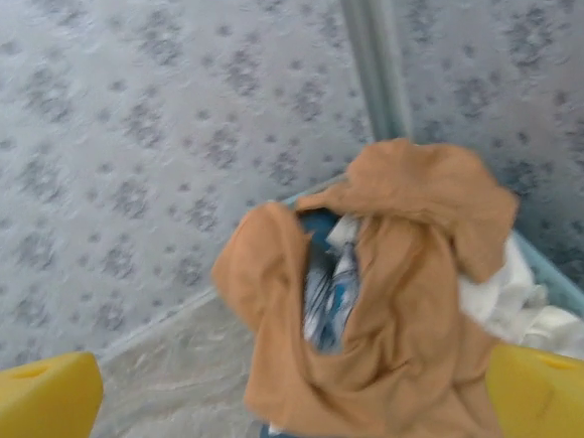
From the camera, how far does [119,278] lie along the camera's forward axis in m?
0.48

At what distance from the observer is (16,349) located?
18.63 inches

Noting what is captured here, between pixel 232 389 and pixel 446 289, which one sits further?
pixel 232 389

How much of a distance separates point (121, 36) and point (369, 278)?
304mm

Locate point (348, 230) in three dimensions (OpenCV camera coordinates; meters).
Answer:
(0.042, 0.008, 0.293)

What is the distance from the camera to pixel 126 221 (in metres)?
0.44

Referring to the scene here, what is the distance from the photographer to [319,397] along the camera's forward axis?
24.3 centimetres

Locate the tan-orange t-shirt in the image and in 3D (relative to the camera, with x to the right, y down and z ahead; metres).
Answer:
(398, 320), at (0.067, 0.064, 0.249)

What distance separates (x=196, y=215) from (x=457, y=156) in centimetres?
30.1

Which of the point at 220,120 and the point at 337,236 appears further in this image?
the point at 220,120

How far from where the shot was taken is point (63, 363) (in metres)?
0.08

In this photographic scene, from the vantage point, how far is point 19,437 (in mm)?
68

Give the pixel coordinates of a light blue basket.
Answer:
(562,282)

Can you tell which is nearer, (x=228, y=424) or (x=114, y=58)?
(x=114, y=58)

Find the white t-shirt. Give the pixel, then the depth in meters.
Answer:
(505, 293), 0.275 meters

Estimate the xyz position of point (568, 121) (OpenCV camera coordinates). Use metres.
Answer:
(0.192, -0.068, 0.272)

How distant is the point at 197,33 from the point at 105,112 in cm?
11.7

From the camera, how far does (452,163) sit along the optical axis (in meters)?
0.30

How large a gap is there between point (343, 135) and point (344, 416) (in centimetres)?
34.8

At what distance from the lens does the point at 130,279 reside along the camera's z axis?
1.592 feet
